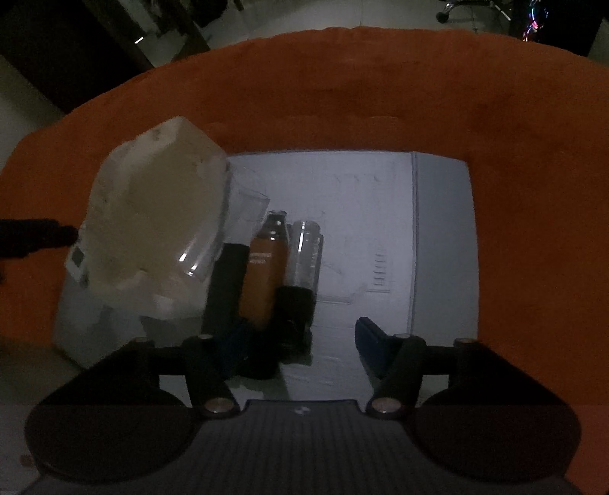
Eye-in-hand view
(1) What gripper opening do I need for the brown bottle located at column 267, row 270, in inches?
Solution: around 1.0 inches
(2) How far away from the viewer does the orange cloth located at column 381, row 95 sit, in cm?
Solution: around 22.9 centimeters
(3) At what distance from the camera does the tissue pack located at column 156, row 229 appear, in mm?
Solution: around 176 millimeters
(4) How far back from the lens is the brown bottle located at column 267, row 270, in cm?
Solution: around 17.9 centimeters
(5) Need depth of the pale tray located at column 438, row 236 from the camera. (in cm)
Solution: around 17.9 centimeters
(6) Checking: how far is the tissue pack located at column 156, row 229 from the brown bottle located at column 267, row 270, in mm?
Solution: around 82 millimeters
